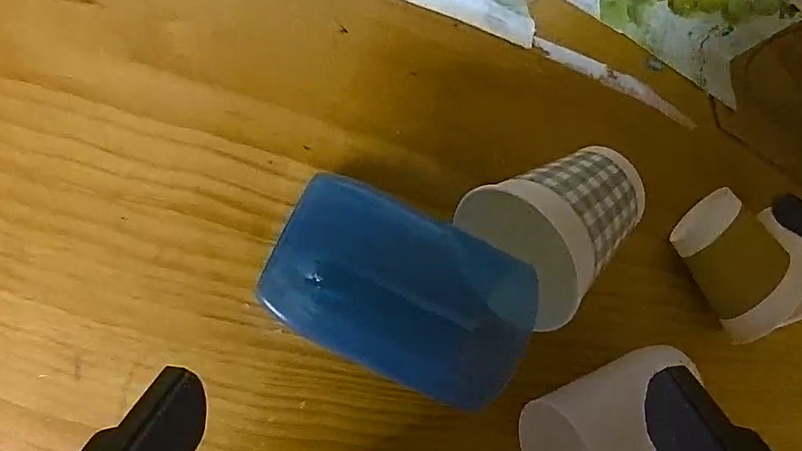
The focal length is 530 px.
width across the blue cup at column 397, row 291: 62 mm.
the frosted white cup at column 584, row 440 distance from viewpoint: 200 mm.
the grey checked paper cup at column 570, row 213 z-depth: 217 mm.
